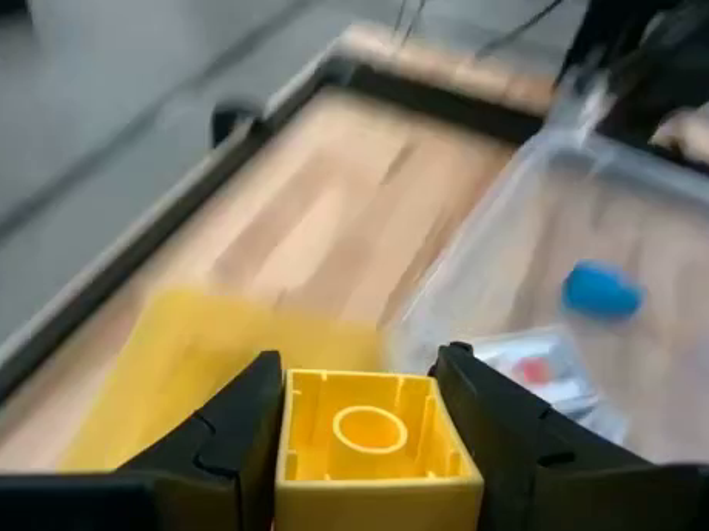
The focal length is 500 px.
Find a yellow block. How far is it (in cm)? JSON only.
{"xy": [379, 482], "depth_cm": 6.9}
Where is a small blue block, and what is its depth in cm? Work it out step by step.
Position in the image: (601, 294)
Opposite edges: (595, 318), (610, 266)
Size in pixels = √((610 - 595)² + (318 - 266)²) = 54 px
True size ≈ 4.8 cm
Distance from the camera = focal length · true size / size in pixels = 500 · 4.8 / 54 = 44.4 cm
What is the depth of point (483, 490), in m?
0.073
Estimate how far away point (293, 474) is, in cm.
7.5
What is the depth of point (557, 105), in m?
0.626
